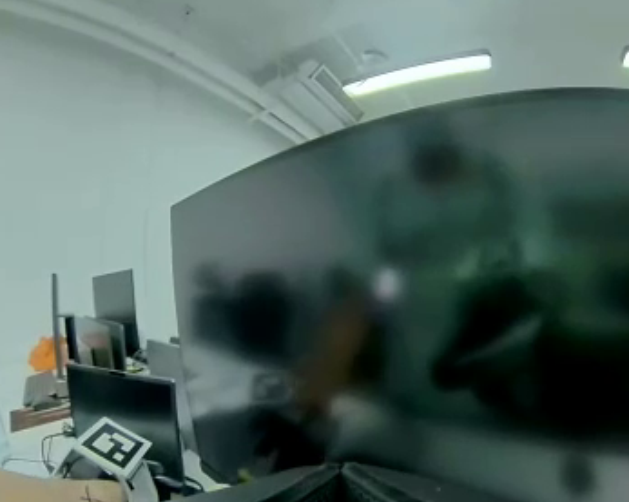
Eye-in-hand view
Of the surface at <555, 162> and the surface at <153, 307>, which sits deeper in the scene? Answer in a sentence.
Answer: Of the surface at <555, 162> and the surface at <153, 307>, the one farther from the camera is the surface at <153, 307>.
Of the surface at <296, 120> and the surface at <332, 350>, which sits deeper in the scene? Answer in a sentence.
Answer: Of the surface at <296, 120> and the surface at <332, 350>, the one farther from the camera is the surface at <296, 120>.
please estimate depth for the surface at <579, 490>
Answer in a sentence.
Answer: As far as I can tell, the surface at <579, 490> is 2.5 inches from the camera.
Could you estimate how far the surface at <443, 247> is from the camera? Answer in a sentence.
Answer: The image puts the surface at <443, 247> at a depth of 5.2 inches.
